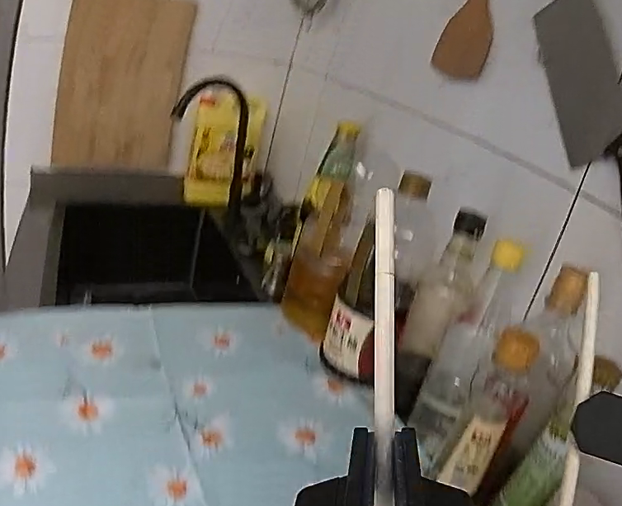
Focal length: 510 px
1. Report the depth value at the surface at column 358, row 118. (in meters) No need to be exact. Leave out the unit.
0.81
2. Hey, which is nearer the camera, the surface at column 602, row 347 or the surface at column 115, row 241?
surface at column 602, row 347
3. please estimate depth for the surface at column 620, row 153
(in meters) No need to be exact. Leave out the unit.
0.37
4. What distance separates the surface at column 311, row 461 from the surface at column 358, row 118, in meters? No need to be exact. Leave out the unit.
0.54
5. The surface at column 455, row 324 is how far from the camera, in meters? No need to be exact. Leave out the unit.
0.50
6. What's the depth to the surface at column 531, row 264, in meters? No need to be exact. Leave out the unit.
0.48
7. Estimate the camera's range to the surface at column 311, row 461. (in meters) No need to be exact. Leave out the unit.
0.48
